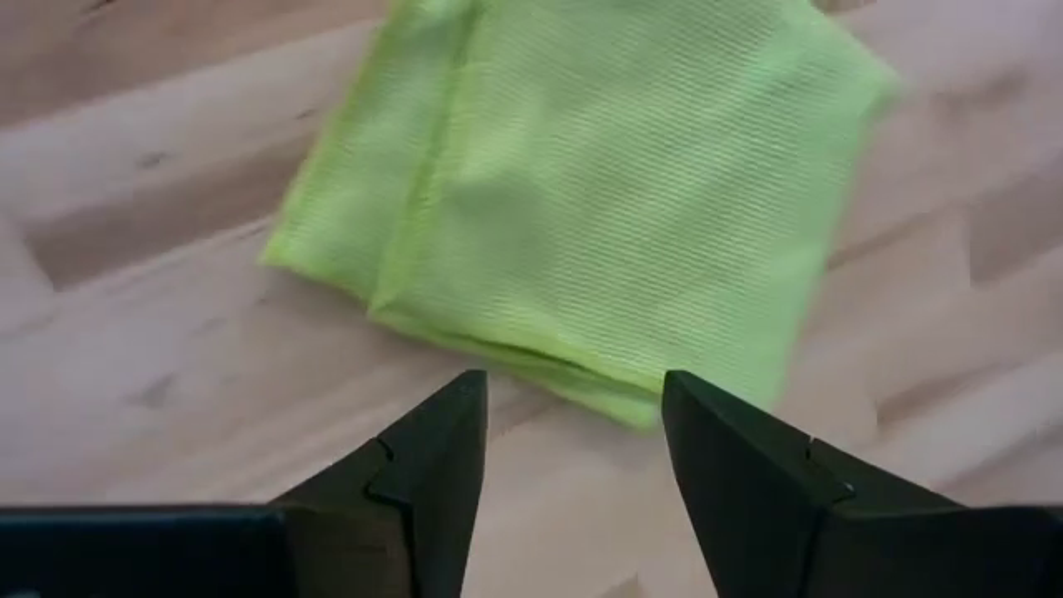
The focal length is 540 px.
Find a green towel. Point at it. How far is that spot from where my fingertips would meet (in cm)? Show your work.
Where the fingertips would meet: pixel (585, 398), depth ≈ 11.0 cm
Green towel: pixel (567, 193), depth ≈ 18.6 cm
Forward = object depth - fingertip depth = 18.6 - 11.0 = 7.6 cm
Right of the fingertips ≈ 0.1 cm
Down from the fingertips ≈ -5.7 cm
Straight-line distance = √(forward² + right² + down²) = √(7.6² + 0.1² + (-5.7)²) = 9.5 cm
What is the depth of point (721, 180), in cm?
19.5
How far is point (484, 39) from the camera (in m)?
0.173
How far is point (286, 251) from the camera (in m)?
0.169
